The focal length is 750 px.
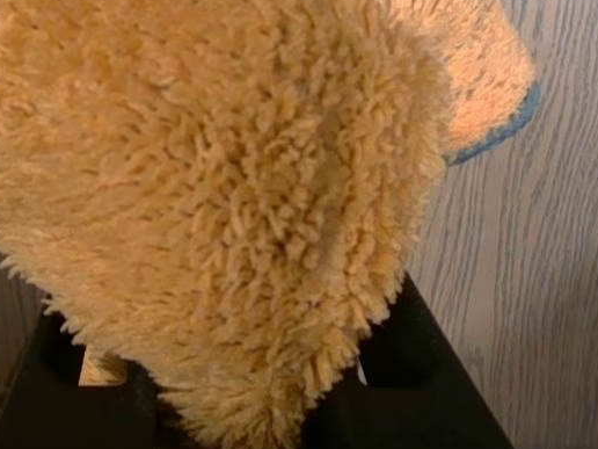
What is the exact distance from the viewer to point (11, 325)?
50.5 cm

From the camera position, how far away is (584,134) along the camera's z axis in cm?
51.0

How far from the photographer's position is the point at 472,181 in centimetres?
51.2

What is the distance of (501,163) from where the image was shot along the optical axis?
0.510 metres

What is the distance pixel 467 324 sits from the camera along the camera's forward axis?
1.854 ft

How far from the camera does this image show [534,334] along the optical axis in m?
0.579

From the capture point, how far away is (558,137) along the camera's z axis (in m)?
0.508

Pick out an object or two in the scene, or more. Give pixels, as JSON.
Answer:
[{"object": "fluffy orange cloth", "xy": [59, 96]}]

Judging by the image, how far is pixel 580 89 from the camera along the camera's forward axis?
1.625 feet
